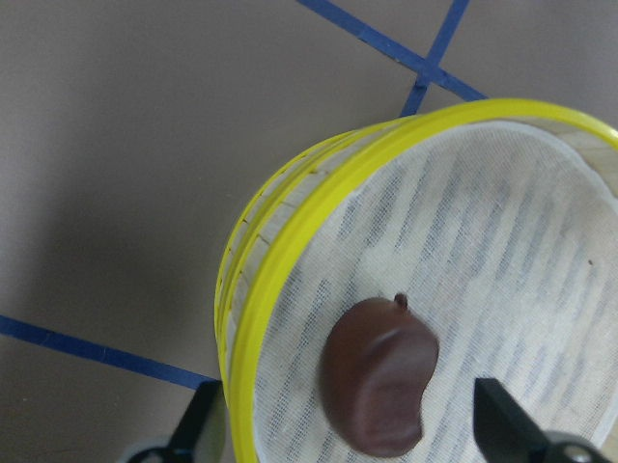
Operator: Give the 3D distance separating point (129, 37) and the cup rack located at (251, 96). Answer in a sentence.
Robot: There isn't a cup rack in this view.
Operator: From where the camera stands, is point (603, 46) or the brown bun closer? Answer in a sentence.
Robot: The brown bun is the nearer one.
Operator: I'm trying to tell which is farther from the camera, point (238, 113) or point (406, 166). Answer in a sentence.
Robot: That would be point (238, 113).
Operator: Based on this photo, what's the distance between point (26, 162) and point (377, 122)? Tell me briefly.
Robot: About 20.0 centimetres.
